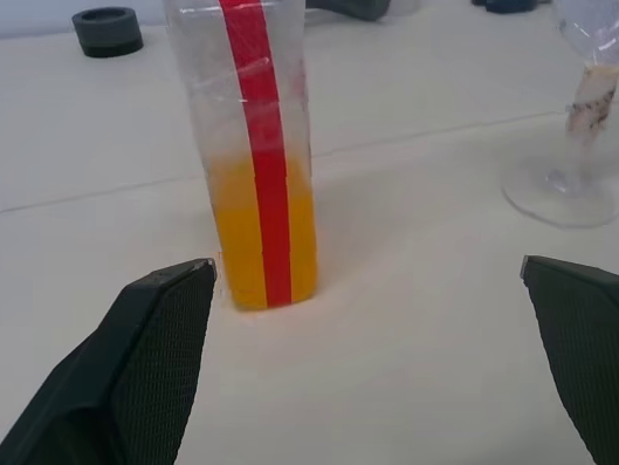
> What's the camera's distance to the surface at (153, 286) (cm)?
About 7.9 cm from the camera.
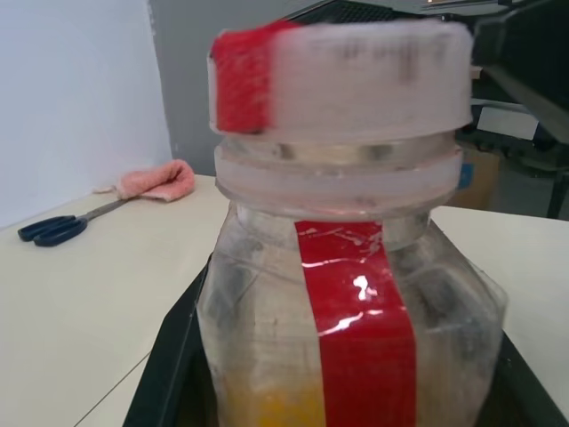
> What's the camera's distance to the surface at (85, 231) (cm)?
About 49.8 cm from the camera.
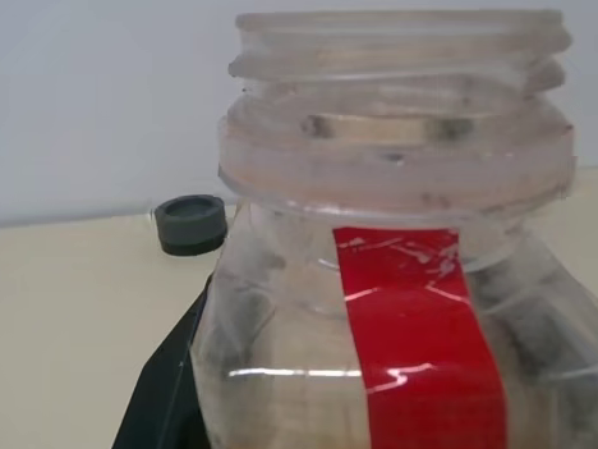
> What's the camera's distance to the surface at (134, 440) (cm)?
About 6.3 cm from the camera.
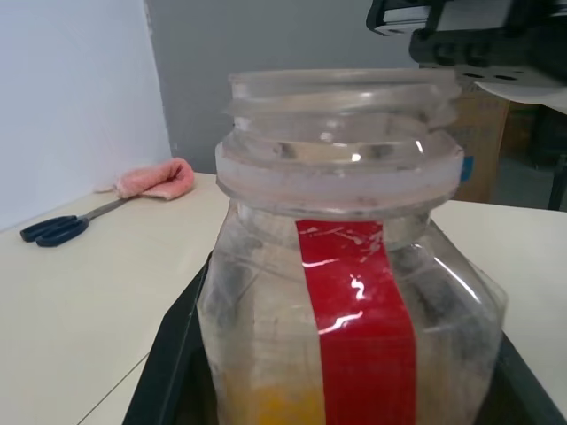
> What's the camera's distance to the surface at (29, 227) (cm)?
About 49.3 cm from the camera.
